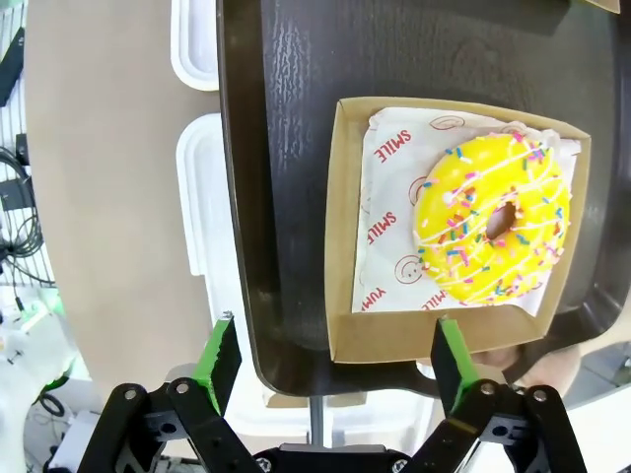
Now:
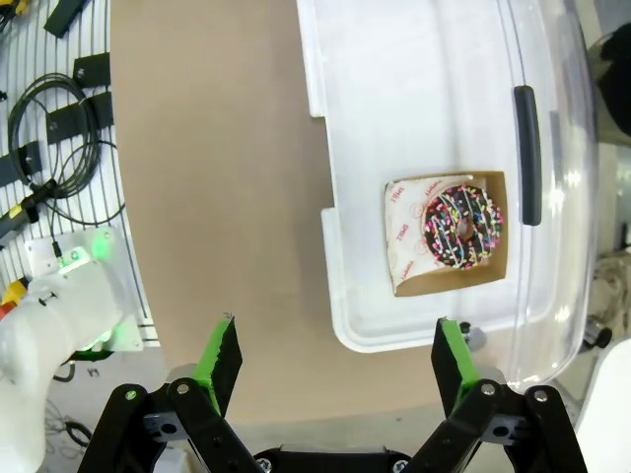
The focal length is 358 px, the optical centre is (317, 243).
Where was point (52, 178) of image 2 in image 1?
[11, 240]
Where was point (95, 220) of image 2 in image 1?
[48, 279]
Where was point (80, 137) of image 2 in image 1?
[29, 209]
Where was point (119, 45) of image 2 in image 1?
[38, 170]
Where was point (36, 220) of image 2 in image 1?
[2, 272]
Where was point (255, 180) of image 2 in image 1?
[156, 307]
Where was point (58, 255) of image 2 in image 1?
[21, 309]
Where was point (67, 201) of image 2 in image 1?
[25, 260]
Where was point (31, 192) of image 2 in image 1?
out of view
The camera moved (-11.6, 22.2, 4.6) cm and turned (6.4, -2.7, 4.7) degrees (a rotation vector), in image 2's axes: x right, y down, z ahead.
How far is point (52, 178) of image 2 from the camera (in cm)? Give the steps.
Match in image 1: (11, 240)
Lens distortion: too large to triangulate
Depth by eye ≈ 51.4 cm
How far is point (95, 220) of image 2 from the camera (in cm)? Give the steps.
Match in image 1: (48, 279)
Lens distortion: too large to triangulate
Depth by eye ≈ 54.4 cm
